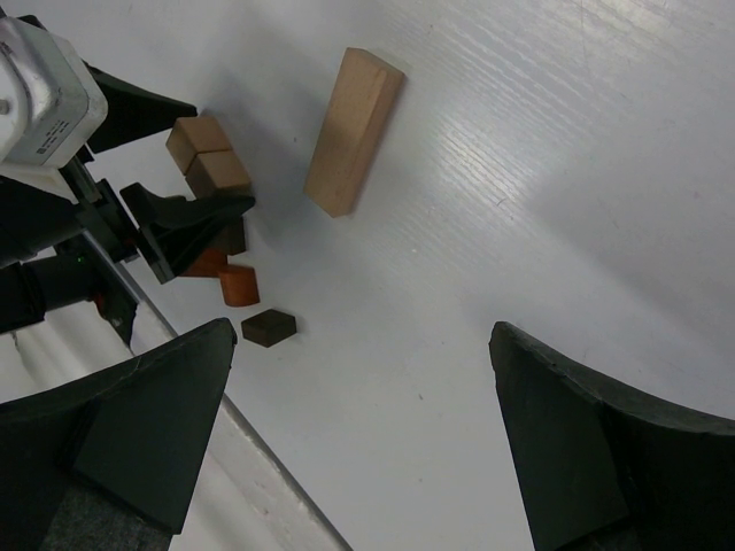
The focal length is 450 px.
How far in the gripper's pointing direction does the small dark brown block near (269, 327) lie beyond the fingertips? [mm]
about 99 millimetres
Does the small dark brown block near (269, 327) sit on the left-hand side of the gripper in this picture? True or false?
true
